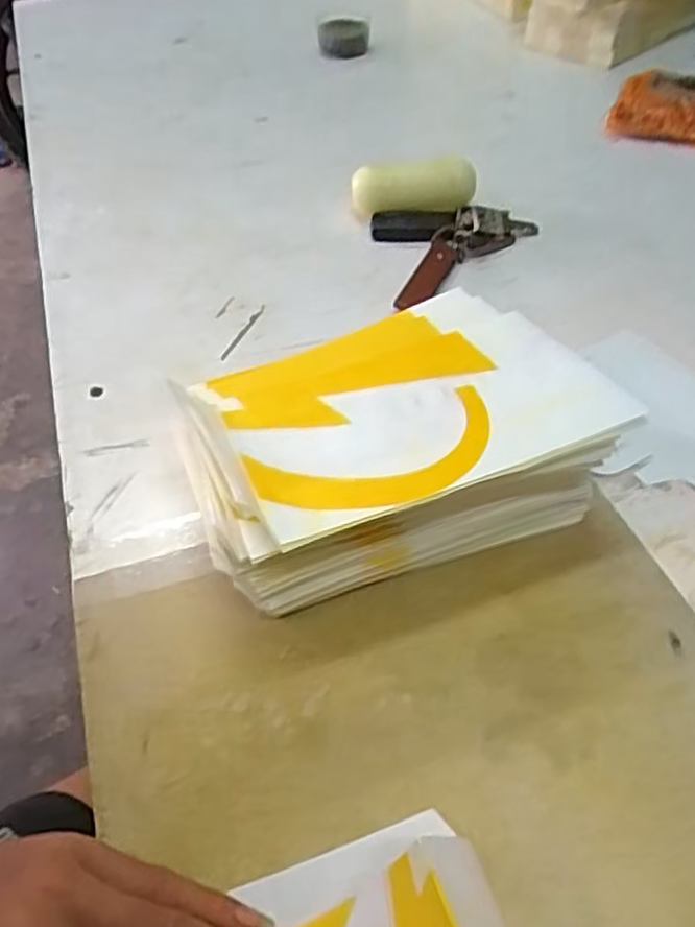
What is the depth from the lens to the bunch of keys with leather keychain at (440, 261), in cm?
56.4
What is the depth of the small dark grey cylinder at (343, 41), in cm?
80.5
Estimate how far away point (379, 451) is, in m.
0.35
